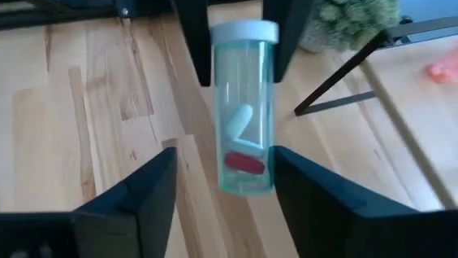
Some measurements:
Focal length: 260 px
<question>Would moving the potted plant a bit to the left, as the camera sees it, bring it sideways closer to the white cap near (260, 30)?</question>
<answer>yes</answer>
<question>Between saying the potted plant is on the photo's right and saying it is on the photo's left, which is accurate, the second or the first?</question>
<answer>the first</answer>
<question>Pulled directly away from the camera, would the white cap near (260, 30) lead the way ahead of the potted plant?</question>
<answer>no</answer>
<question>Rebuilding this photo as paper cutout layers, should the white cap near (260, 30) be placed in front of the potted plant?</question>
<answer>yes</answer>
